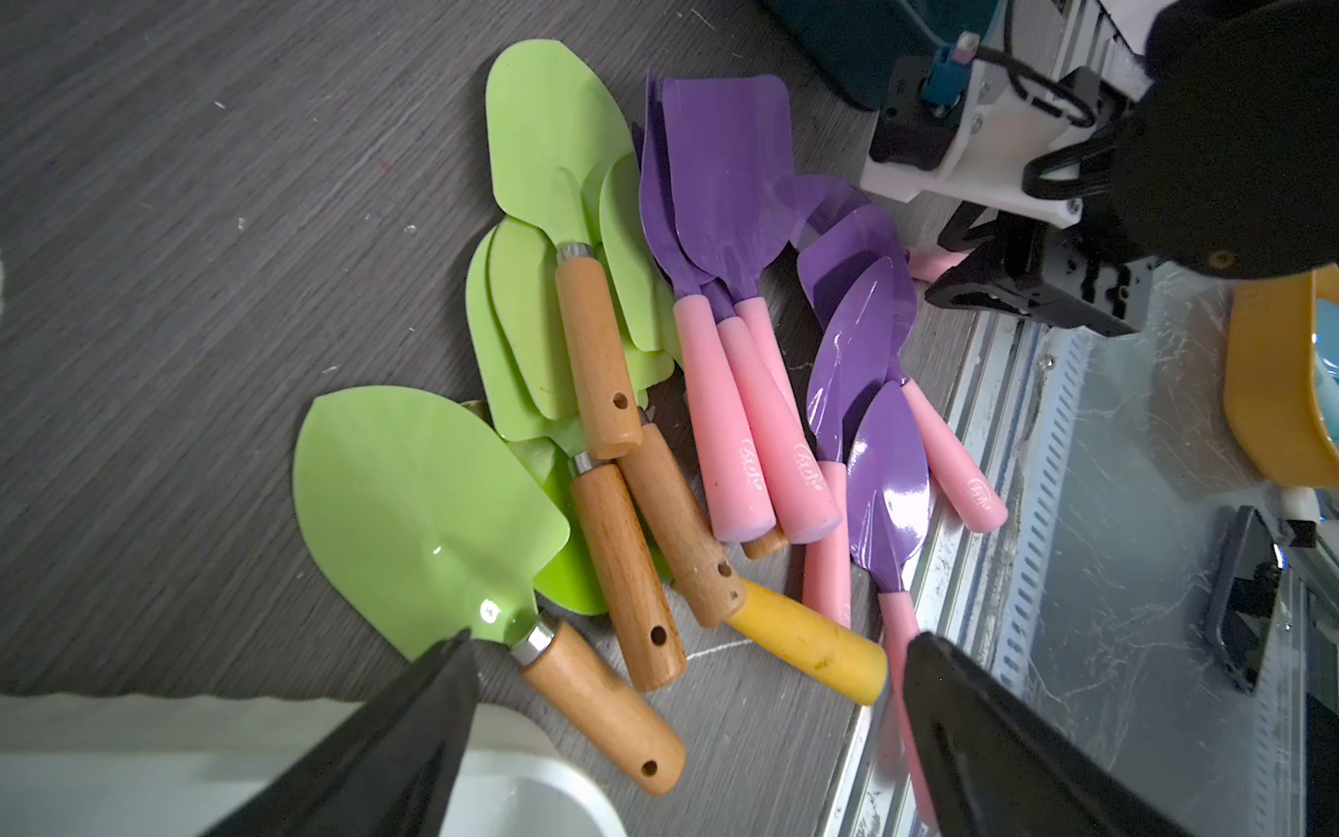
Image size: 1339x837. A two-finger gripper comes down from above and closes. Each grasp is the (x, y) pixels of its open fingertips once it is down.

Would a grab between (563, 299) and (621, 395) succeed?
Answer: No

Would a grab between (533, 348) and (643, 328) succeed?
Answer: Yes

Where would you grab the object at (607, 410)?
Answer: [[538, 352], [643, 342]]

